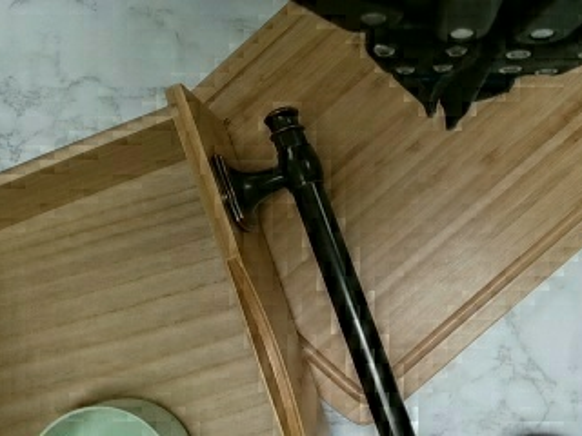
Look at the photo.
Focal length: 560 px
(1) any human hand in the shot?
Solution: No, there's no human hand in view.
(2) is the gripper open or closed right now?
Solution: It looks closed or nearly so, with the fingertips right next to each other.
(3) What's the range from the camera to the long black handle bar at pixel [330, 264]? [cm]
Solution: 36.4 centimeters.
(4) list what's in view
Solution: wooden tray with black bar handle, wooden board, round pale green dish, marble-look surface, black gripper
